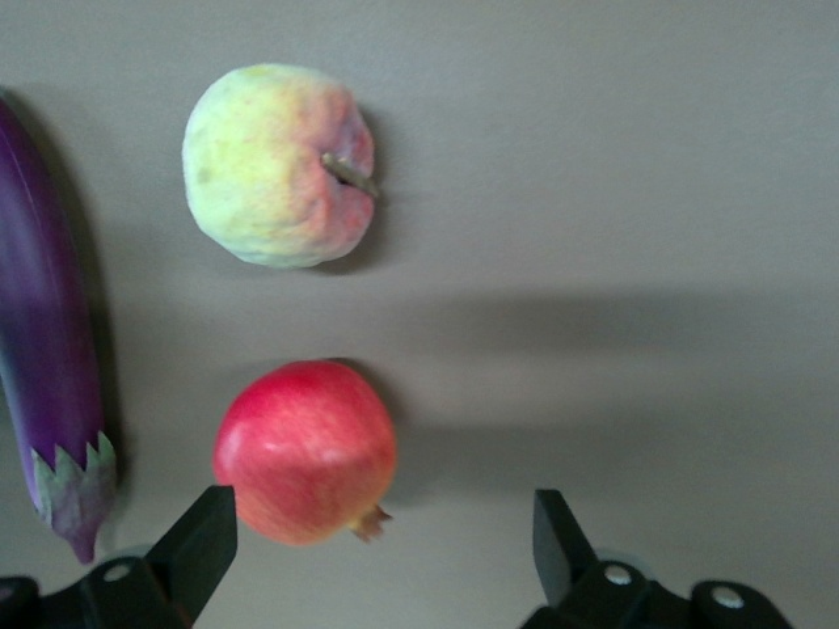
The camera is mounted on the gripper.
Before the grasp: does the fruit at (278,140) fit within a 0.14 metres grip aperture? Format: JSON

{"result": true}

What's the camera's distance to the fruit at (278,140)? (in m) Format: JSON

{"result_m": 0.175}

